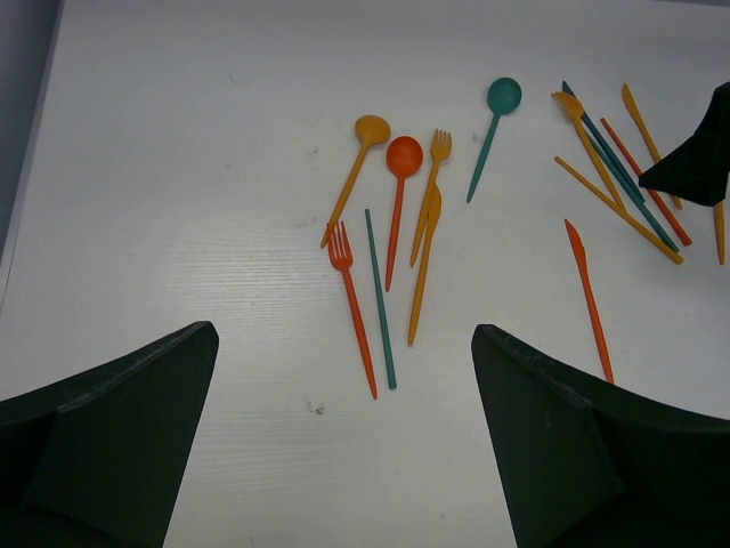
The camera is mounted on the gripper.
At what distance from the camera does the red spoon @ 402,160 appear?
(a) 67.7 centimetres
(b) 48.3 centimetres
b

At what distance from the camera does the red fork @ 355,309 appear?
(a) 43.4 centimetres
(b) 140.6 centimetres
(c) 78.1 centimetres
a

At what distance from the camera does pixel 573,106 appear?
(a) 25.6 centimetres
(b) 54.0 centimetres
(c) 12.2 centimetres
b

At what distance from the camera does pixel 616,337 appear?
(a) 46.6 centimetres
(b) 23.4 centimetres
a

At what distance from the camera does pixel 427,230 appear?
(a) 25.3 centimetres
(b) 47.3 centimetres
b

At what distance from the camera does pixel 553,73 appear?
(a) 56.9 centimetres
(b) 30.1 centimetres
a

